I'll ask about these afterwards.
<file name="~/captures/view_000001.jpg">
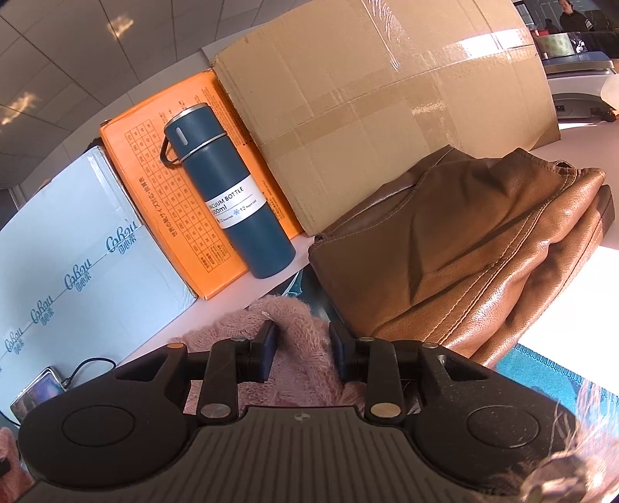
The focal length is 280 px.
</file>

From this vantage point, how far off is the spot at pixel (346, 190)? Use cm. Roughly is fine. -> 35
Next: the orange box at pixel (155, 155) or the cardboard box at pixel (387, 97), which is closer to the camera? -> cardboard box
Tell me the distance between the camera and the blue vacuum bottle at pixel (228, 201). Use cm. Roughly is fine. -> 31
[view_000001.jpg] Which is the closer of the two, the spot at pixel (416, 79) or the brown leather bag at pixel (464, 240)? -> brown leather bag at pixel (464, 240)
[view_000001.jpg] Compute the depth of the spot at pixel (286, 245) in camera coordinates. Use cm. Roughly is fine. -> 36
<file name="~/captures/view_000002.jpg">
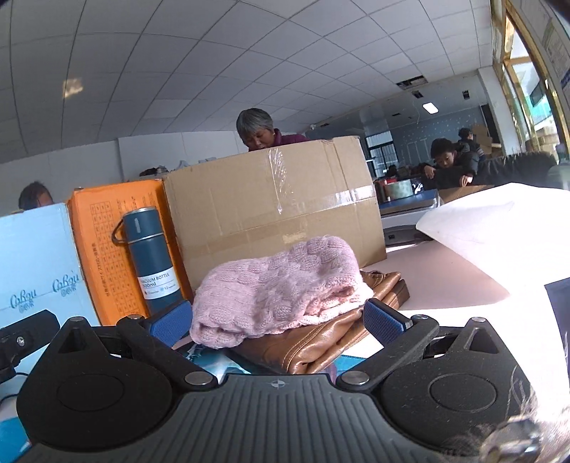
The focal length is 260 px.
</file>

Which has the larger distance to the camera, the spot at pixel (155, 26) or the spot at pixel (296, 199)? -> spot at pixel (155, 26)
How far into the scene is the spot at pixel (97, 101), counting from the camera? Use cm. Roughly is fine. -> 227
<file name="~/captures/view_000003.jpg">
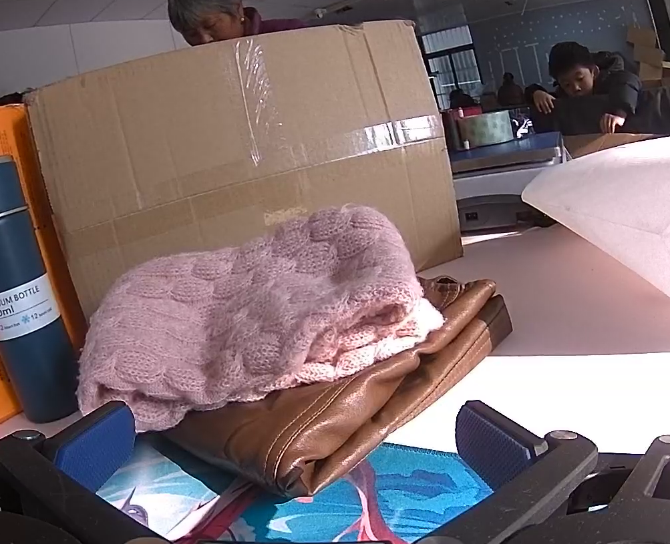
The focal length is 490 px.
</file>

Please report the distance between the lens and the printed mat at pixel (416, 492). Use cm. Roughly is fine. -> 21
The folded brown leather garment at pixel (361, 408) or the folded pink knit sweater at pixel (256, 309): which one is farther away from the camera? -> folded pink knit sweater
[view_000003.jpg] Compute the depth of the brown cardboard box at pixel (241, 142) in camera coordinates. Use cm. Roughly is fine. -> 45
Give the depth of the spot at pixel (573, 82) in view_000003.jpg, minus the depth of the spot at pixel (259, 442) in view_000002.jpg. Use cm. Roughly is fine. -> 146
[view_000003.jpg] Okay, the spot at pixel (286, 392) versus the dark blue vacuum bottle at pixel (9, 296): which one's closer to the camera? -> spot at pixel (286, 392)
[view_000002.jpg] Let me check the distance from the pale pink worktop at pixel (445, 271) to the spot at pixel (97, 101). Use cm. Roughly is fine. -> 343
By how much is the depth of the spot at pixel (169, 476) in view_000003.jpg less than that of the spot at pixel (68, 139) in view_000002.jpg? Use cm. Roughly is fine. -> 248
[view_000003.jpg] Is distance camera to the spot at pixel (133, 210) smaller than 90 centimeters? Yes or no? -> Yes.
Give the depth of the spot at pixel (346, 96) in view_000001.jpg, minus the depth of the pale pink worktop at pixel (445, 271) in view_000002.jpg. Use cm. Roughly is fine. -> -8
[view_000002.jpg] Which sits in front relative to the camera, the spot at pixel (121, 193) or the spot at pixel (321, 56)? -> spot at pixel (121, 193)
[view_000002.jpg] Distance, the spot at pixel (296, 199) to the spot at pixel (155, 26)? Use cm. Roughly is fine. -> 223
